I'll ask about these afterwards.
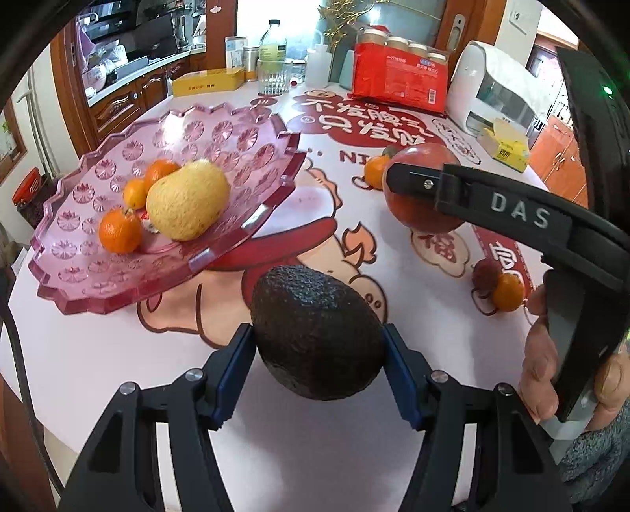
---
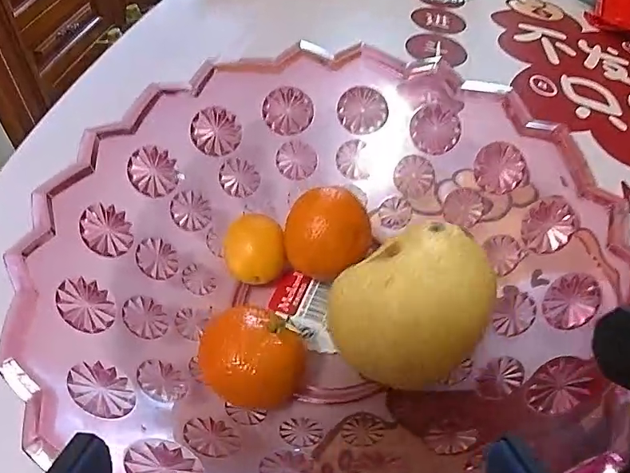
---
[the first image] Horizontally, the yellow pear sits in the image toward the left.
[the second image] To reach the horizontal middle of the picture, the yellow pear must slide left.
